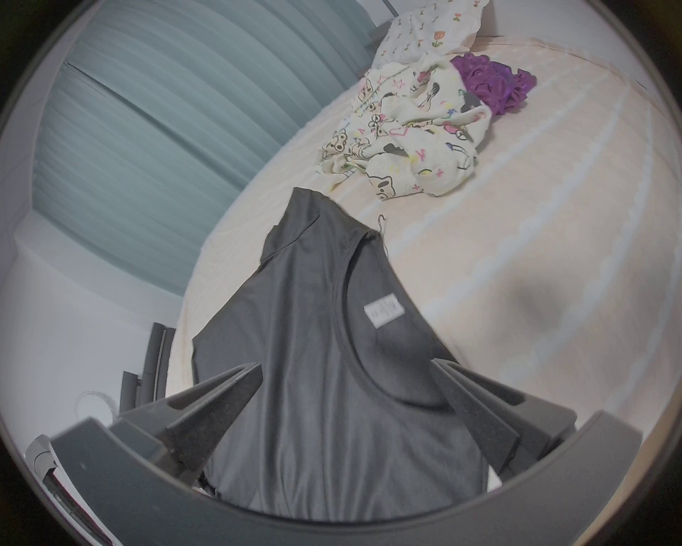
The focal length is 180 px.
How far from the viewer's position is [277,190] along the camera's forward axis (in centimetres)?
53.7

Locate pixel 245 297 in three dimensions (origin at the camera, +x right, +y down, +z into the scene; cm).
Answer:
(-18.8, 4.7, 33.9)

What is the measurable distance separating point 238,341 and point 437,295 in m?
0.327

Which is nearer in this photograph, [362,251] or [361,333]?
[361,333]

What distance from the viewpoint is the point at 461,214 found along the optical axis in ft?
0.519

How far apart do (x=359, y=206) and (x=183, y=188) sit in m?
1.709

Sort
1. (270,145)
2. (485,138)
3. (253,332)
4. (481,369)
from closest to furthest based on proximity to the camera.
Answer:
(481,369) → (485,138) → (253,332) → (270,145)

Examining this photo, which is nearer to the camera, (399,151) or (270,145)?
(399,151)

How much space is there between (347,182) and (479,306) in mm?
276

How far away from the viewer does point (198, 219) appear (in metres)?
1.390

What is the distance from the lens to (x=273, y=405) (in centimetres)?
19.2

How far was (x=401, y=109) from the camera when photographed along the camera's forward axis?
18.3 centimetres

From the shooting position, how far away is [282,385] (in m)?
0.198

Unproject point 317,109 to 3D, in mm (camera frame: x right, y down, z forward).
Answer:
(-167, -1182, 1048)

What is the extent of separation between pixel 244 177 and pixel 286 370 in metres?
1.555

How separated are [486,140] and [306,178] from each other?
0.386 m

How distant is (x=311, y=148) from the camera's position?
0.544 metres

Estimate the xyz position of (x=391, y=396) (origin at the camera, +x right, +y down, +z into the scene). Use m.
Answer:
(0.041, 0.100, 0.130)

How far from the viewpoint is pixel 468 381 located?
0.062 metres

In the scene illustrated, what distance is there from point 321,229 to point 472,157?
212 millimetres

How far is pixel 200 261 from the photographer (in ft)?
3.288

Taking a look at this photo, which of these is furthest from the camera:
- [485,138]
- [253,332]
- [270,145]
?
[270,145]

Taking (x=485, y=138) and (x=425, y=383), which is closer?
(x=425, y=383)
